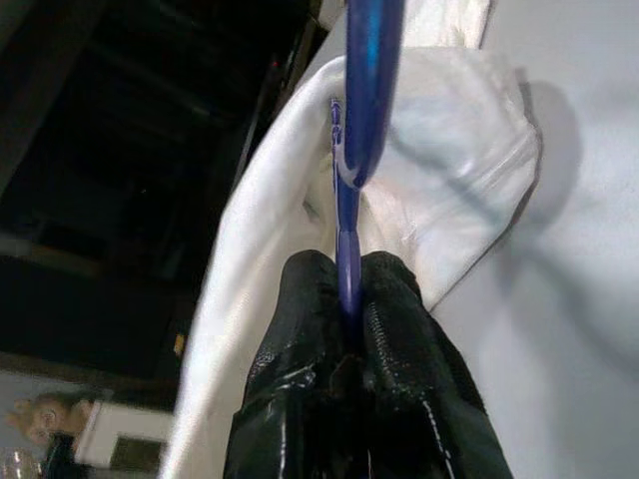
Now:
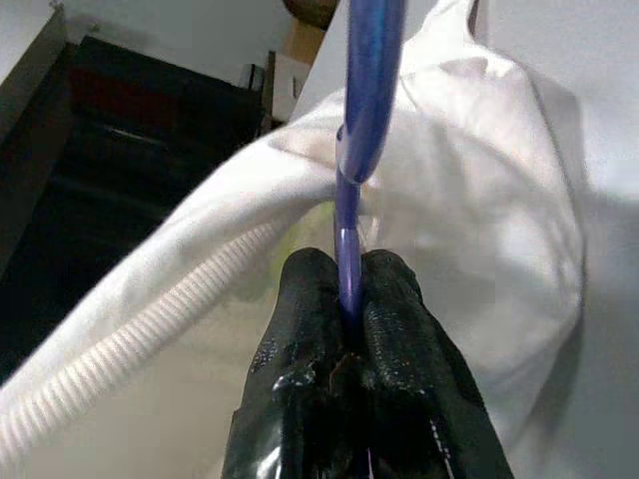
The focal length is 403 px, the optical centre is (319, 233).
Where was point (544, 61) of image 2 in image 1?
[533, 40]
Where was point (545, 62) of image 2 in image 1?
[533, 41]
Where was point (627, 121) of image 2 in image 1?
[561, 104]
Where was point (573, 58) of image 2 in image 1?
[551, 44]
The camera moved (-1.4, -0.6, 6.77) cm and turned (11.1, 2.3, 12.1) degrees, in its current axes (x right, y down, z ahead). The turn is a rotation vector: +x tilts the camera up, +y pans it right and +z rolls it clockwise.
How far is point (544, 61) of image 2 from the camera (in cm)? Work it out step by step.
In image 1: (533, 40)
Lens distortion: small
With the camera's turn undone = (533, 40) rotated by (-11.1, -2.3, -12.1) degrees = (465, 97)
Disparity in x = 465 - 544 = -79 px
Pixels from centre = 465 - 319 = 146 px
Depth = (focal length * move right - pixels from centre * move ahead) / disparity = (403 * (-1.4) - 146 * 6.77) / (-79) = (-564.2 - 988.42) / (-79) = -1552.62 / (-79) = 19.7 cm
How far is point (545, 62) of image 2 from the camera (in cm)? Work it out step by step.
In image 1: (533, 41)
Lens distortion: small
With the camera's turn undone = (533, 41) rotated by (-11.1, -2.3, -12.1) degrees = (465, 98)
Disparity in x = 465 - 545 = -80 px
Pixels from centre = 465 - 319 = 146 px
Depth = (focal length * move right - pixels from centre * move ahead) / disparity = (403 * (-1.4) - 146 * 6.77) / (-80) = (-564.2 - 988.42) / (-80) = -1552.62 / (-80) = 19.4 cm
